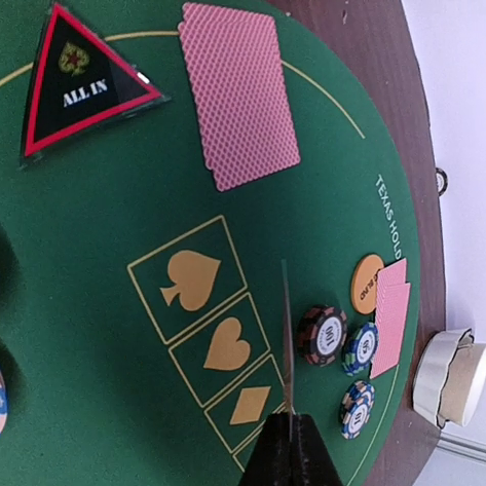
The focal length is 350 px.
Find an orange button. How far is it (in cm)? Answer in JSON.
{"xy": [366, 283], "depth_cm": 26.9}
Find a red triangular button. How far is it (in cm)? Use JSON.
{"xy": [78, 87], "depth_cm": 10.5}
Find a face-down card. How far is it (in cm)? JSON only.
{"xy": [237, 92], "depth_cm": 17.0}
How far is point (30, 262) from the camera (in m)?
0.11
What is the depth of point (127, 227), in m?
0.14
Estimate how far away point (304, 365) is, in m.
0.23
